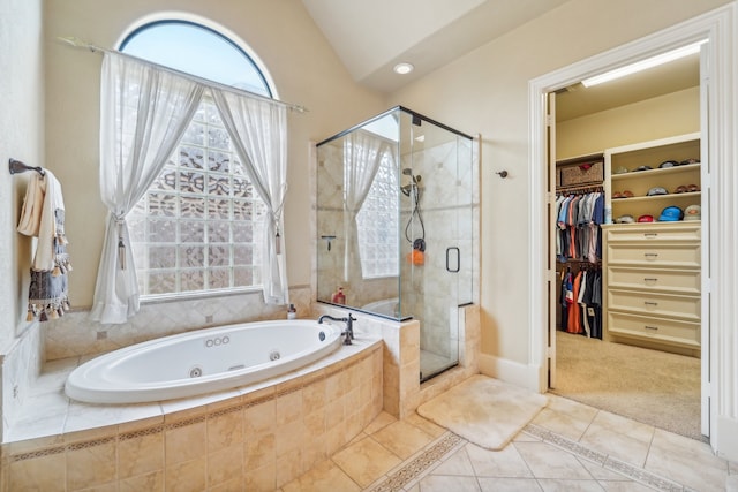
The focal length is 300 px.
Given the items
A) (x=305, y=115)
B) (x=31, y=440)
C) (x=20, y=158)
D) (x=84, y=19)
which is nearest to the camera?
(x=31, y=440)

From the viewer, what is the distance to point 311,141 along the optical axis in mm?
2949

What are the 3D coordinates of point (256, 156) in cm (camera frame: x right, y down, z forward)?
(-94, -75, 256)

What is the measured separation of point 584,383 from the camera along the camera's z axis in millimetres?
2521

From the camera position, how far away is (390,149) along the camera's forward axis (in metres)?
2.52

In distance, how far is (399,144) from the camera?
7.95 ft

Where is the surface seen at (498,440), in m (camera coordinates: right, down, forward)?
(0.76, 1.13, 1.77)

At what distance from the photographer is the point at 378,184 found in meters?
2.78

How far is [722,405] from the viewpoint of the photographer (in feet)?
5.43

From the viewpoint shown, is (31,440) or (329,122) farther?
(329,122)

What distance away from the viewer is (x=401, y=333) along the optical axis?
206cm

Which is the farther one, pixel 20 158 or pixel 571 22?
pixel 571 22

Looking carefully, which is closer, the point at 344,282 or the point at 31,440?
the point at 31,440

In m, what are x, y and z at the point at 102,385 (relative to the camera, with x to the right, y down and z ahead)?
(-1.18, 0.62, 1.35)

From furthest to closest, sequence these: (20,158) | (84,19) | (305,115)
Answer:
(305,115) > (84,19) > (20,158)

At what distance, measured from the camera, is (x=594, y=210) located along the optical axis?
11.9 feet

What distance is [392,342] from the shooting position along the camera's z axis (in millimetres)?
2088

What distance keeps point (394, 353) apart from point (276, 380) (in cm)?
85

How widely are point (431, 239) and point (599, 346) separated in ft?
8.02

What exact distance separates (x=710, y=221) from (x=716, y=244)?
0.13 m

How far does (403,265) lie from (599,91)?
9.89ft

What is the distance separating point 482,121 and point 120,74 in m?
2.74

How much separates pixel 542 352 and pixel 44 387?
3.07 metres
